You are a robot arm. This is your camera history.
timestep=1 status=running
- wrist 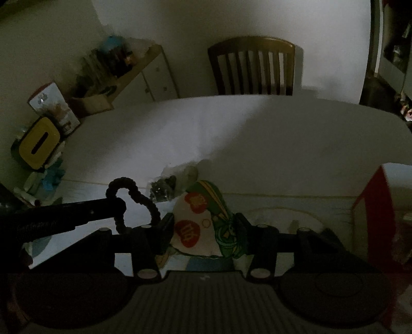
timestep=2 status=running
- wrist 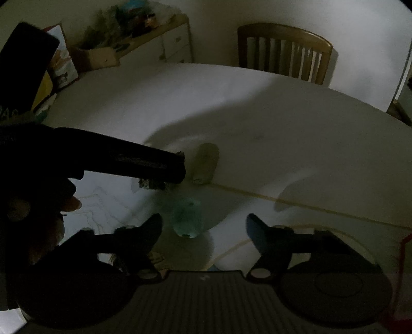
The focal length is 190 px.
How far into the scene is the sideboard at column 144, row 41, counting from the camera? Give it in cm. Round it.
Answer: Approx. 59 cm
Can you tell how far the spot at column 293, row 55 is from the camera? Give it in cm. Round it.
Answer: Approx. 76 cm
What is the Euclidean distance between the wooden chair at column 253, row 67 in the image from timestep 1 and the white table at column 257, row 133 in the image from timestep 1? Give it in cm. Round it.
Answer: Approx. 74 cm
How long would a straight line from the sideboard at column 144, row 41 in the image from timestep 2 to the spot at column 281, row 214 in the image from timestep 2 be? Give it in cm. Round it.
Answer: Approx. 75 cm
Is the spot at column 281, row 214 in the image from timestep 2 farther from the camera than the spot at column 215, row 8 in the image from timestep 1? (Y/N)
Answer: N
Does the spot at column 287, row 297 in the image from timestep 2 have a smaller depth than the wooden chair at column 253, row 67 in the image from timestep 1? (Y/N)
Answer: Y
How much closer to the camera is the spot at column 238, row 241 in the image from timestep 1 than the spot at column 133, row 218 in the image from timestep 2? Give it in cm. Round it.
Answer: 7 cm
